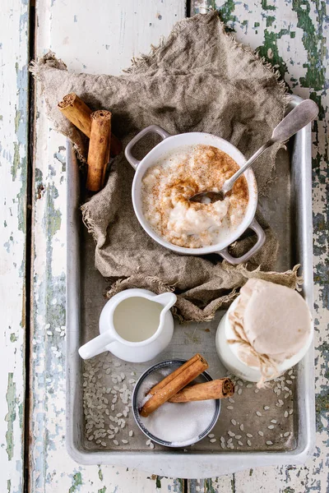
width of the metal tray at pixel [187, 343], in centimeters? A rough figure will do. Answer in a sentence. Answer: The metal tray at pixel [187, 343] is roughly 27 cm across.
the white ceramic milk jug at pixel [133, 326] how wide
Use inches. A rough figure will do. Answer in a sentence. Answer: The physical width of the white ceramic milk jug at pixel [133, 326] comes out to 3 in.
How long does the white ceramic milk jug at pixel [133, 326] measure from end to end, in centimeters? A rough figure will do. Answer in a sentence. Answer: In the real world, the longest dimension of the white ceramic milk jug at pixel [133, 326] is about 10 cm.
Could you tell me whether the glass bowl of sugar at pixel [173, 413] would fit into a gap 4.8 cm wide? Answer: No
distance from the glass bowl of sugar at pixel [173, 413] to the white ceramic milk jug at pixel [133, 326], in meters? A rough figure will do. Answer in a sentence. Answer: Between the glass bowl of sugar at pixel [173, 413] and the white ceramic milk jug at pixel [133, 326], the distance is 0.09 m.
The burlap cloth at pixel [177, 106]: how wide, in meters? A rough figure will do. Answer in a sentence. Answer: The physical width of the burlap cloth at pixel [177, 106] comes out to 0.29 m.
